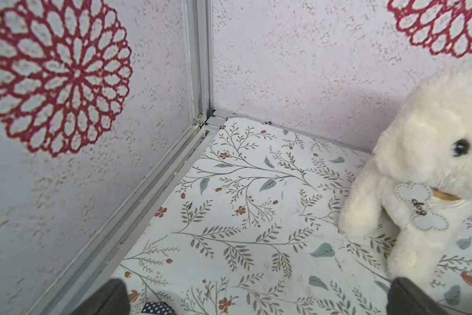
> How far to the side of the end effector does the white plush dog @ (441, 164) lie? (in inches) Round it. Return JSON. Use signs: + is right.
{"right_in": 6}
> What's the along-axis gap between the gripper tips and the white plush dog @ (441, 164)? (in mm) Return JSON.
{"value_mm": 129}
